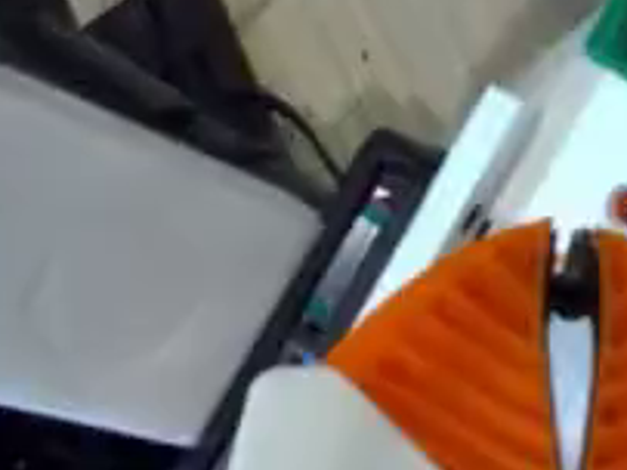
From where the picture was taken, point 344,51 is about 18 inches away.
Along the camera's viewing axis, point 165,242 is 10 inches out.
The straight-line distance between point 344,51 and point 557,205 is 10 inches.
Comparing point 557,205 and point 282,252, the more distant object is point 282,252.
